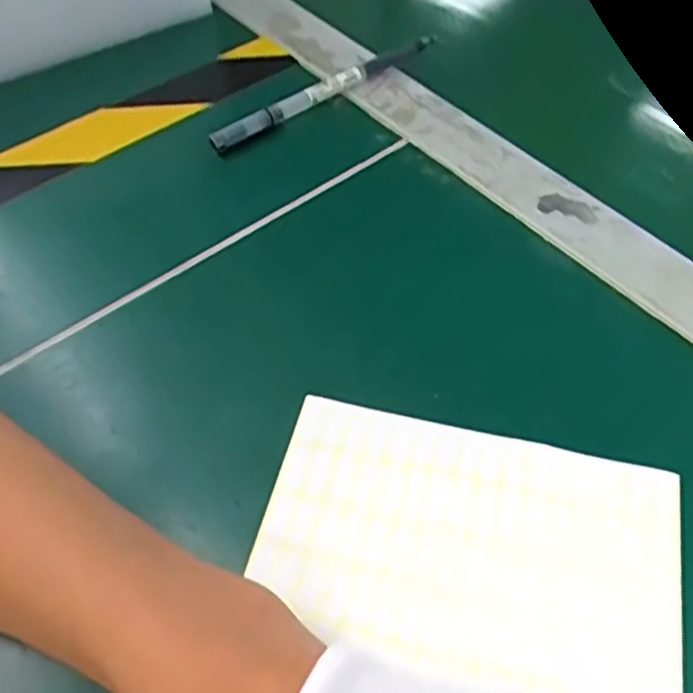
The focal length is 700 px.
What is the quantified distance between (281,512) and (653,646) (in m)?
0.134

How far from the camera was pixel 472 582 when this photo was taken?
24.5cm

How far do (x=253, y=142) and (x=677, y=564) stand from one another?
29.8 centimetres

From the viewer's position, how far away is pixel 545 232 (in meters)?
0.343

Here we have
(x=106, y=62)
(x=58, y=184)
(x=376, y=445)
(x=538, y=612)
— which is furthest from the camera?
(x=106, y=62)

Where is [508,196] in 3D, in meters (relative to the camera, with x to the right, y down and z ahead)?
(0.084, -0.078, 0.361)

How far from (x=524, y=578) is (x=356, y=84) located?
11.65 inches

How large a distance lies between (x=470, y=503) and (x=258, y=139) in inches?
9.60

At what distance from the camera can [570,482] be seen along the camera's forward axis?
262 mm

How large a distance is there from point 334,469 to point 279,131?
0.725 feet

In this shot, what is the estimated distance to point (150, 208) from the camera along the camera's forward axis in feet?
1.383

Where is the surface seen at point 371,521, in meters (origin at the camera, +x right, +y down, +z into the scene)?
(0.009, 0.065, 0.258)

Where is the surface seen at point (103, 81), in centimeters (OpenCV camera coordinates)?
(-17.6, -19.2, 50.3)

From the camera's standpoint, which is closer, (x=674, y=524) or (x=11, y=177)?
(x=674, y=524)

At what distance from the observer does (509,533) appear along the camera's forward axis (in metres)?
0.254

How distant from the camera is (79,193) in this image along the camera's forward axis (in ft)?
1.296

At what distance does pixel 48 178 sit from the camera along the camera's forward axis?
0.397m

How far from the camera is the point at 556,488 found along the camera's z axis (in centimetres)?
26.1

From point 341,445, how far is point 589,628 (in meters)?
0.108

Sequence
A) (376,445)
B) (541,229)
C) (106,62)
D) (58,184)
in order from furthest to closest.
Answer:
(106,62), (58,184), (541,229), (376,445)

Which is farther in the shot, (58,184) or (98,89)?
(98,89)

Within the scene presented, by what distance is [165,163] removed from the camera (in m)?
0.411

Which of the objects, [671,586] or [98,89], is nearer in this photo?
[671,586]
